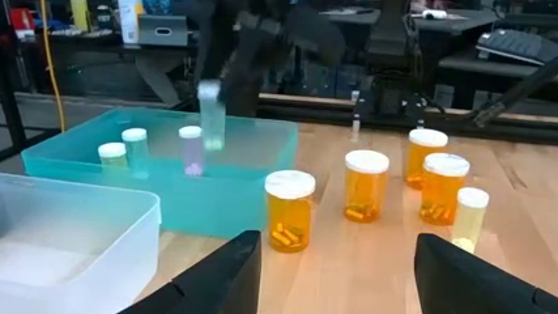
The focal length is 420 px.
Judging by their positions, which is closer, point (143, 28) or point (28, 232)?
point (28, 232)

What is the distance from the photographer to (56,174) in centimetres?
41.2

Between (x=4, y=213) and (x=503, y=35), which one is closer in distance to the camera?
(x=4, y=213)

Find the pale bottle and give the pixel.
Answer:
(212, 117)

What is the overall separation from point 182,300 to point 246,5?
328 millimetres

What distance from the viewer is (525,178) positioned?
535 mm

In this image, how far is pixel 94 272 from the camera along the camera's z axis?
10.52 inches

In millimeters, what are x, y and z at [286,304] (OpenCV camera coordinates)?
(6, 114, 322)

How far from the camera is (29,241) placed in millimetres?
392

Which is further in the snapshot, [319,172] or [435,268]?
[319,172]

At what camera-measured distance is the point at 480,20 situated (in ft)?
3.733

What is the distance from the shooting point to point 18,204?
386 mm

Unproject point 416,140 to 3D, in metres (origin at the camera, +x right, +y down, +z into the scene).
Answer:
(0.159, -0.019, 0.482)

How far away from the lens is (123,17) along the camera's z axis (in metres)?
1.975

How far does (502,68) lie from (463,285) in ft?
3.292

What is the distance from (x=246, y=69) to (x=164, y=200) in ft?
0.473

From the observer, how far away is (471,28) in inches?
40.65

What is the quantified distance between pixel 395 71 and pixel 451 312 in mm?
641
